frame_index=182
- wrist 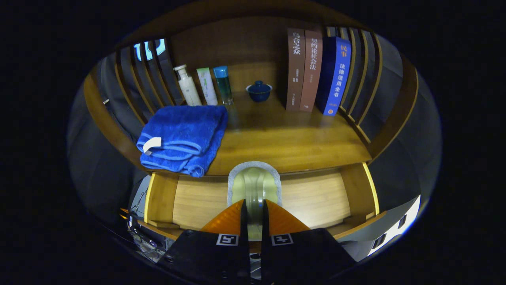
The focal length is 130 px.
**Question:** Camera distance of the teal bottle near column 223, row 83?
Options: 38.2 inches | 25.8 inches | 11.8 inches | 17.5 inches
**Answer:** 11.8 inches

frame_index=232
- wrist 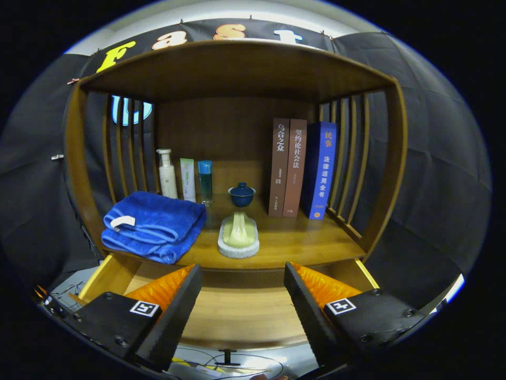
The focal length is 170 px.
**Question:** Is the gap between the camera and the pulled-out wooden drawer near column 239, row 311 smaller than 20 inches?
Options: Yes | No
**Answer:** Yes

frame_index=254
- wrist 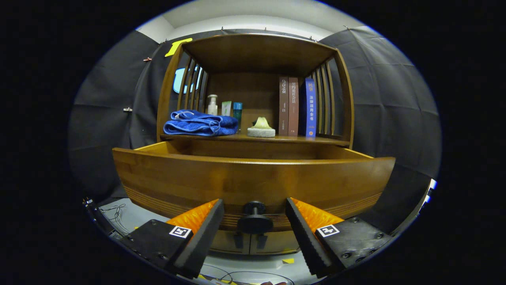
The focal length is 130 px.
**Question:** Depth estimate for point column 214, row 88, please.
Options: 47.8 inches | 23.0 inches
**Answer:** 23.0 inches

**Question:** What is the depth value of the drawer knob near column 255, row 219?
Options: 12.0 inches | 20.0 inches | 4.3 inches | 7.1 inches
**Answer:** 4.3 inches

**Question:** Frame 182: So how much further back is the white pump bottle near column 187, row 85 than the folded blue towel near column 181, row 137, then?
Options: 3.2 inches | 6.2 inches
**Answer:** 3.2 inches

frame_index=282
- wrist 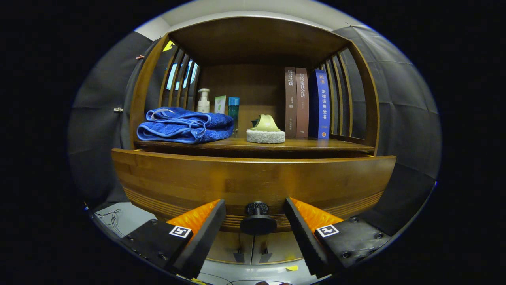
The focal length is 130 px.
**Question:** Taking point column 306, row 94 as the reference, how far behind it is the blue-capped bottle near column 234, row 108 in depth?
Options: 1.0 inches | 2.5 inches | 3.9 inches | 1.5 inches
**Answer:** 2.5 inches

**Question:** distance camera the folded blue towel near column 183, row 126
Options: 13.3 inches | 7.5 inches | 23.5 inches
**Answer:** 7.5 inches

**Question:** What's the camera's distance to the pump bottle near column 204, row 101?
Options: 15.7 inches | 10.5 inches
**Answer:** 15.7 inches

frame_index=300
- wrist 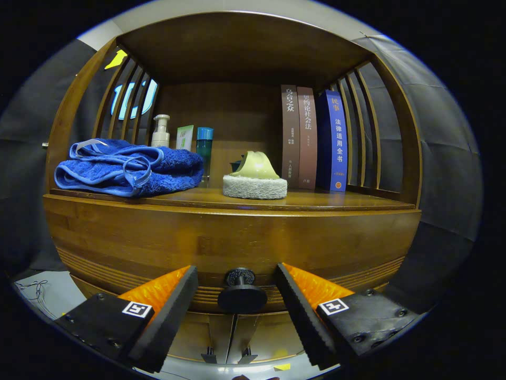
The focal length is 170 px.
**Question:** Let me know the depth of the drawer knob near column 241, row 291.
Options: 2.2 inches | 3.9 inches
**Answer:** 3.9 inches

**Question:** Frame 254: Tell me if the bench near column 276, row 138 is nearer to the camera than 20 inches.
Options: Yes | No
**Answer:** Yes

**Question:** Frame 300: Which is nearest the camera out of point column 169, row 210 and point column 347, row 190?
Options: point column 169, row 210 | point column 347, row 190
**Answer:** point column 169, row 210

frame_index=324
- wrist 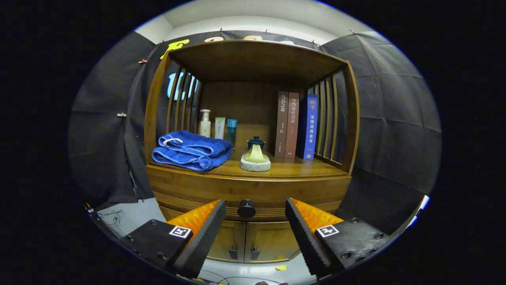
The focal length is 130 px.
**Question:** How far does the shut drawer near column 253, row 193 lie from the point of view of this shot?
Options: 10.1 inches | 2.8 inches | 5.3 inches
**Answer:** 10.1 inches

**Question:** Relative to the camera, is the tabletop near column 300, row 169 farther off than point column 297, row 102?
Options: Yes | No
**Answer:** No

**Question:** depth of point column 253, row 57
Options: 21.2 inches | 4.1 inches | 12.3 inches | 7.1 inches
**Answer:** 12.3 inches

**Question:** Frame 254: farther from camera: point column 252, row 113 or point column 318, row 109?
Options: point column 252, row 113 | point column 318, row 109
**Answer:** point column 252, row 113

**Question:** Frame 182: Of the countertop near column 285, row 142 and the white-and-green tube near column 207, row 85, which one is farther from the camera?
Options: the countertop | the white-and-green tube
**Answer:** the white-and-green tube

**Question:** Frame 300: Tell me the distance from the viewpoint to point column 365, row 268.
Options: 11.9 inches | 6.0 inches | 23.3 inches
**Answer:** 6.0 inches

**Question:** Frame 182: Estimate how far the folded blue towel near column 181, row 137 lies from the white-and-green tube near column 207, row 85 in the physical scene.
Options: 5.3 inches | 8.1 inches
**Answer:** 8.1 inches

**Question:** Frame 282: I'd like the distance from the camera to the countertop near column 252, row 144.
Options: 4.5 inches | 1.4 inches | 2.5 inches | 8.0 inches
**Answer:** 8.0 inches

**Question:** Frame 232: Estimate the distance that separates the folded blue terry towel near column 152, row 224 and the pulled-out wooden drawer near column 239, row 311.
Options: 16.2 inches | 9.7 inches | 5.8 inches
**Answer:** 9.7 inches

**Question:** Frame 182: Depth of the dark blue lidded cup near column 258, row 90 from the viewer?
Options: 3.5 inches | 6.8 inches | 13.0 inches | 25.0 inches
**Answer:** 13.0 inches

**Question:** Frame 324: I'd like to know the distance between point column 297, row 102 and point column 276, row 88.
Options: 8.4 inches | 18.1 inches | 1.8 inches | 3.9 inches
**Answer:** 8.4 inches

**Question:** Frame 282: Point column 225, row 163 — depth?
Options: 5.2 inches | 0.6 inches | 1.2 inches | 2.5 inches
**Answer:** 5.2 inches

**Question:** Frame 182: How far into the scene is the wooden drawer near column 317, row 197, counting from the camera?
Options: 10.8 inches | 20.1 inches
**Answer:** 10.8 inches

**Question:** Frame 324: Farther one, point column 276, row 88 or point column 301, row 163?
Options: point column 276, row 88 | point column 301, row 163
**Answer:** point column 276, row 88

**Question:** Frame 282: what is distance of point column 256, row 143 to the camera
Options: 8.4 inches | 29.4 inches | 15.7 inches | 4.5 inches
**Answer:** 8.4 inches

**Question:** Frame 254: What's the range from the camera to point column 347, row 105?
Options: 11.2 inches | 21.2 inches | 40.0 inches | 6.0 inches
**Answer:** 11.2 inches

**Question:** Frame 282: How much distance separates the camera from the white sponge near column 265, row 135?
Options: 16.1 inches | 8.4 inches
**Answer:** 8.4 inches

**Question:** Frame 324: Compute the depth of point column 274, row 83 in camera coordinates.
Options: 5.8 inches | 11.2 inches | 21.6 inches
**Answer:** 21.6 inches

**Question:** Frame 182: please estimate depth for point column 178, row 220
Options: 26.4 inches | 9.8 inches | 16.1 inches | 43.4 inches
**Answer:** 9.8 inches

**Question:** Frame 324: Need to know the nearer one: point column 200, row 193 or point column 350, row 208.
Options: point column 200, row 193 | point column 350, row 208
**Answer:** point column 200, row 193

